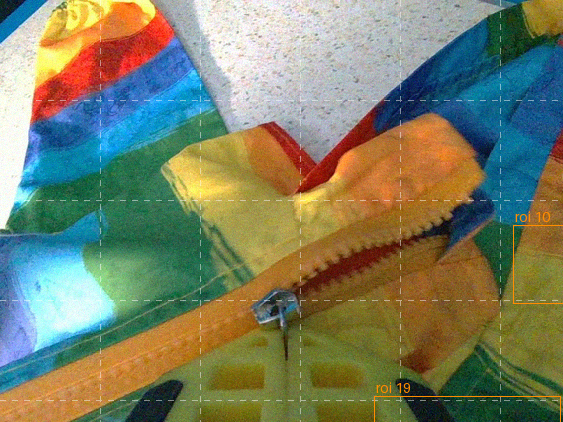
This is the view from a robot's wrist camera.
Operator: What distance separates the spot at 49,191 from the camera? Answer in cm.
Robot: Approximately 28.0 cm
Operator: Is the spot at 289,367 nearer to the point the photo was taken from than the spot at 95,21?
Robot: Yep
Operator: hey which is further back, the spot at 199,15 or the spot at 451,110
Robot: The spot at 199,15
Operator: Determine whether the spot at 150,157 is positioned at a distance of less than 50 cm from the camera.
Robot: Yep
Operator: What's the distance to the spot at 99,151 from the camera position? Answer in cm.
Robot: Approximately 30.3 cm
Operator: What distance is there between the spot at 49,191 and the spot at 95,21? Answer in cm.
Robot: Approximately 21.8 cm
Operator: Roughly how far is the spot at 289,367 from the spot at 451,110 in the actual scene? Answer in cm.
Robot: Approximately 19.5 cm
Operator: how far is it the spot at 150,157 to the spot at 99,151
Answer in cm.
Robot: Approximately 5.8 cm
